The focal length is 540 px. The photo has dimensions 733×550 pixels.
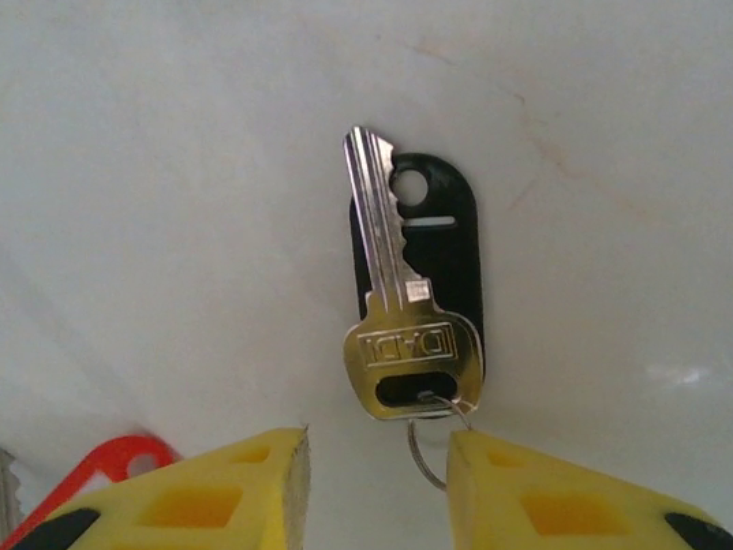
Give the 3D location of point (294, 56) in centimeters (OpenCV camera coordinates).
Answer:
(-1.2, -3.7, 9.1)

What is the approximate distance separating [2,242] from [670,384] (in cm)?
13.8

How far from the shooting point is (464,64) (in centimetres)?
8.5

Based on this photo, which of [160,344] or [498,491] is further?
[160,344]

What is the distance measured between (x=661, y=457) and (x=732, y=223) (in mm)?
43

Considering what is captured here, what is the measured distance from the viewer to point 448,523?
0.363 feet

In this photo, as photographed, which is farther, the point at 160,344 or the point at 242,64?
the point at 160,344

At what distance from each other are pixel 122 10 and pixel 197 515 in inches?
3.41

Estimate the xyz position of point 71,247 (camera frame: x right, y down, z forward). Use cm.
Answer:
(-6.3, -0.6, 11.4)

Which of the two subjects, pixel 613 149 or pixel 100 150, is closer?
pixel 613 149

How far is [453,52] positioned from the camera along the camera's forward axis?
0.085 meters

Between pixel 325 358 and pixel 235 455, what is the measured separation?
30mm

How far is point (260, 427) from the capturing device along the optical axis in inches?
4.54

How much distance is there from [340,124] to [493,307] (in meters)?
0.042

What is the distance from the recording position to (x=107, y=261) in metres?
0.113

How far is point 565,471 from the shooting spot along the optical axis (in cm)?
7.6

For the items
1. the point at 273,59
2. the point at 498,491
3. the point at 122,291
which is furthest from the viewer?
the point at 122,291

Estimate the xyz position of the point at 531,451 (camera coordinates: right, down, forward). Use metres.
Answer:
(0.025, 0.027, 0.082)

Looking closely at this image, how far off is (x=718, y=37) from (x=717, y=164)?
1.8cm

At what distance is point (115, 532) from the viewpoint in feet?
0.201

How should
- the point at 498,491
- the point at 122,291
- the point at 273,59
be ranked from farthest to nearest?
the point at 122,291
the point at 273,59
the point at 498,491

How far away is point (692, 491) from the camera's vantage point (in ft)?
0.315

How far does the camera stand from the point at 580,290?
9.0cm
